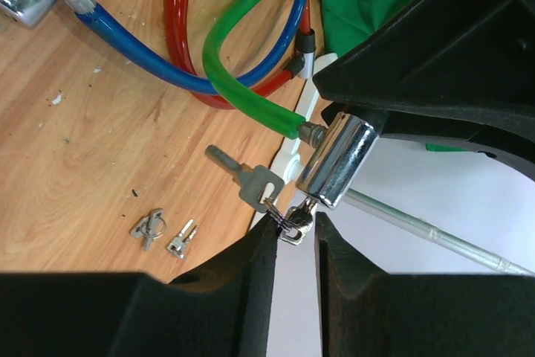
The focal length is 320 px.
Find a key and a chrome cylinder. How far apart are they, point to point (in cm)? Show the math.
Key: pixel (253, 178), depth ≈ 14.3 cm
Chrome cylinder: pixel (342, 152), depth ≈ 13.5 cm
Gap across the image ≈ 4.1 cm
Depth gap = 14.3 − 13.5 = 0.8 cm
Distance = √(gap across the image² + depth gap²) = √(4.1² + 0.8²) = 4.2 cm
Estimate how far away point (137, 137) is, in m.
0.230
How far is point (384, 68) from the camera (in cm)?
13.3
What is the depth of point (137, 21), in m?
0.189
